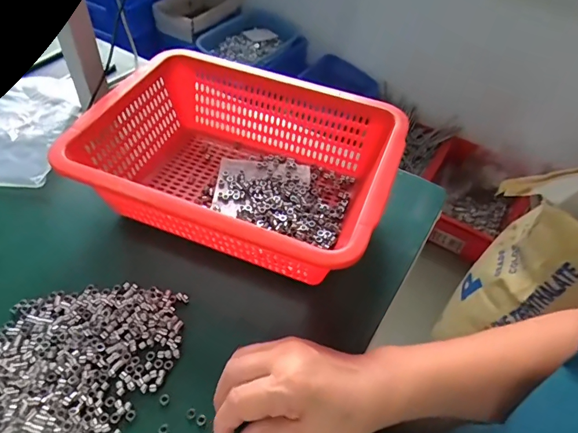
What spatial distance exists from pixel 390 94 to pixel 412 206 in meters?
1.636

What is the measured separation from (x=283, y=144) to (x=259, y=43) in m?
1.456

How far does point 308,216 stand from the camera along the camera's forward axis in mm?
481

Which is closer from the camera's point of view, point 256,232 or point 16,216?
point 256,232

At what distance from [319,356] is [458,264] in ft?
4.507

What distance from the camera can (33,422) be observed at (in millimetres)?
333

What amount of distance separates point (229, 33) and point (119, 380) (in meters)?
1.819

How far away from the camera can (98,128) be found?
1.465 feet

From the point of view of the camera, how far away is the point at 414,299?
1.618m

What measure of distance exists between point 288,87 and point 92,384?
0.364m

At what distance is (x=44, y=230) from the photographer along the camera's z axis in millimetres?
469

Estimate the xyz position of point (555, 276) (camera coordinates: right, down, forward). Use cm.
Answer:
(51.2, 11.6, 83.6)

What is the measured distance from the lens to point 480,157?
1.792m

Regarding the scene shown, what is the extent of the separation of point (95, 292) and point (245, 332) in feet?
0.497

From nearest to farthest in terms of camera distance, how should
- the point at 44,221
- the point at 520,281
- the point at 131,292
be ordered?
the point at 131,292, the point at 44,221, the point at 520,281

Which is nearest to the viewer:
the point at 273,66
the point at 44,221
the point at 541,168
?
the point at 44,221

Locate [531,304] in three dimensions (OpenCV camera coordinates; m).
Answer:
(0.504, 0.182, 0.905)

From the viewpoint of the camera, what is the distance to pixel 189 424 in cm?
34.7

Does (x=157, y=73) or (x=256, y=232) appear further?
(x=157, y=73)

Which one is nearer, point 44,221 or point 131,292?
point 131,292

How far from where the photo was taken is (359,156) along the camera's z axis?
0.525 metres

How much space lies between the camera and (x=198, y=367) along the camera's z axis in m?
0.375

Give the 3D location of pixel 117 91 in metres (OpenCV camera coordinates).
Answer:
(-0.188, -0.138, 0.480)
